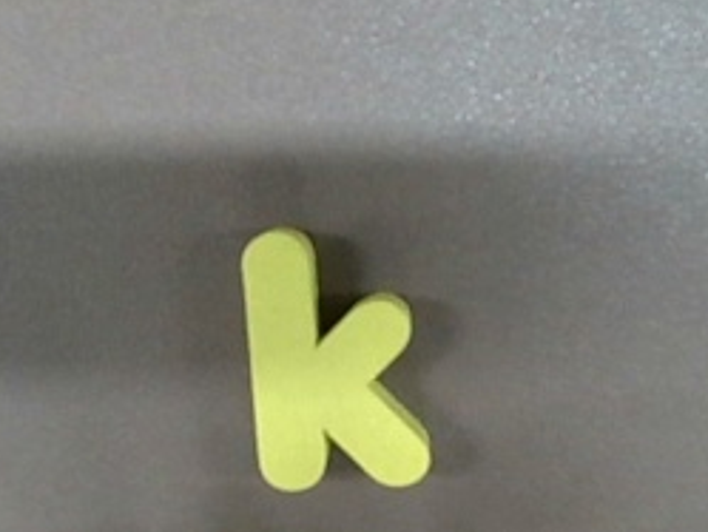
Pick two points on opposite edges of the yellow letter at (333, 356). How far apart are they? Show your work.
True span ~ 1.9 cm
Edges: (252, 364), (402, 351)
Apparent span = sqrt((402 - 252)**2 + (364 - 351)**2) = 151 px
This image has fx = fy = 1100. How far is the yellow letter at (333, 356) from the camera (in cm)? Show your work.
Distance = focal length * true span / apparent span = 1100 * 1.9 / 151 = 13.8 cm
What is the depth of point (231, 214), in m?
0.14
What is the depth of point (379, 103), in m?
0.14
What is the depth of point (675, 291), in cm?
14.2
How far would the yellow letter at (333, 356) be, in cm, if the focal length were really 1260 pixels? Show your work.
Distance = focal length * true span / apparent span = 1260 * 1.9 / 151 = 15.9 cm
